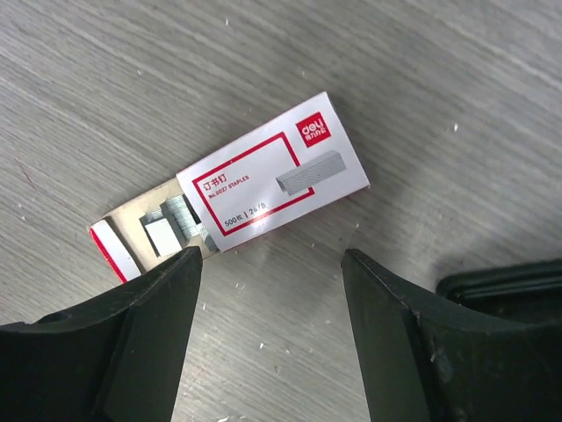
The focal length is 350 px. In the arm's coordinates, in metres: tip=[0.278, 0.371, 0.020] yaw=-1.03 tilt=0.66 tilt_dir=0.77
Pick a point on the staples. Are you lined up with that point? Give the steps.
Staples: at (255, 188)
Where the gripper would land if lowered vertically: (274, 250)
Offset right in the image ~ -0.004 m
Offset up in the image ~ 0.029 m
Image right, in the arm's axes = (cos(yaw), sin(yaw)) = (cos(-1.03), sin(-1.03)) = (0.515, -0.857)
Image up, in the arm's axes = (-sin(yaw), cos(yaw)) = (0.857, 0.515)
Move = offset right * image right + offset up * image up = -0.004 * (0.515, -0.857) + 0.029 * (0.857, 0.515) = (0.023, 0.018) m
Target = tip + move = (0.278, 0.371) + (0.023, 0.018) = (0.301, 0.389) m
Distance to move = sqrt(0.023**2 + 0.018**2) = 0.029 m
Lined up (within 0.02 m)? 0.029 >= 0.02, so no
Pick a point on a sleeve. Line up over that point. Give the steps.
Sleeve: at (308, 165)
Where the gripper would land if lowered vertically: (274, 250)
Offset right in the image ~ 0.016 m
Offset up in the image ~ 0.039 m
Image right, in the arm's axes = (cos(yaw), sin(yaw)) = (cos(-1.03), sin(-1.03)) = (0.515, -0.857)
Image up, in the arm's axes = (-sin(yaw), cos(yaw)) = (0.857, 0.515)
Move = offset right * image right + offset up * image up = 0.016 * (0.515, -0.857) + 0.039 * (0.857, 0.515) = (0.042, 0.006) m
Target = tip + move = (0.278, 0.371) + (0.042, 0.006) = (0.320, 0.377) m
Distance to move = sqrt(0.042**2 + 0.006**2) = 0.042 m
Lined up already (within 0.02 m)? 0.042 >= 0.02, so no
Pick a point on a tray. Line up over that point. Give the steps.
Tray: at (514, 288)
Where the gripper would land if lowered vertically: (274, 250)
Offset right in the image ~ 0.097 m
Offset up in the image ~ -0.008 m
Image right, in the arm's axes = (cos(yaw), sin(yaw)) = (cos(-1.03), sin(-1.03)) = (0.515, -0.857)
Image up, in the arm's axes = (-sin(yaw), cos(yaw)) = (0.857, 0.515)
Move = offset right * image right + offset up * image up = 0.097 * (0.515, -0.857) + (-0.008) * (0.857, 0.515) = (0.043, -0.087) m
Target = tip + move = (0.278, 0.371) + (0.043, -0.087) = (0.321, 0.284) m
Distance to move = sqrt(0.043**2 + (-0.087)**2) = 0.097 m
Lined up already (within 0.02 m)? 0.097 >= 0.02, so no
